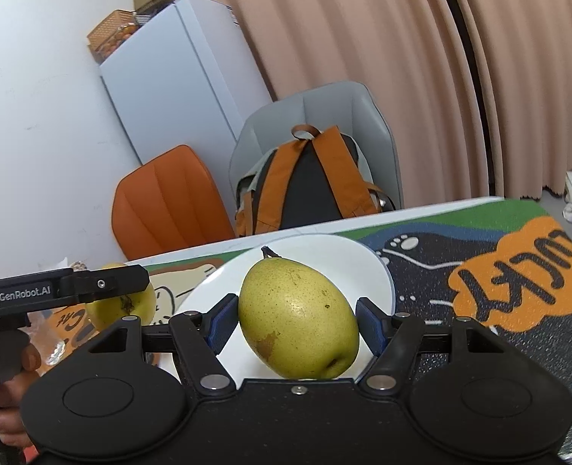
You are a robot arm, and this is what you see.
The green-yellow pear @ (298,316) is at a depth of 11 cm.
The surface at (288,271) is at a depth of 13 cm.
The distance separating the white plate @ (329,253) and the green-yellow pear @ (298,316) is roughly 16 cm.
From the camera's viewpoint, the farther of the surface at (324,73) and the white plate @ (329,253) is the surface at (324,73).
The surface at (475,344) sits 7 cm from the camera.
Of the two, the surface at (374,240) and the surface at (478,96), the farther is the surface at (478,96).
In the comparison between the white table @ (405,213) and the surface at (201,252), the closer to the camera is the white table @ (405,213).
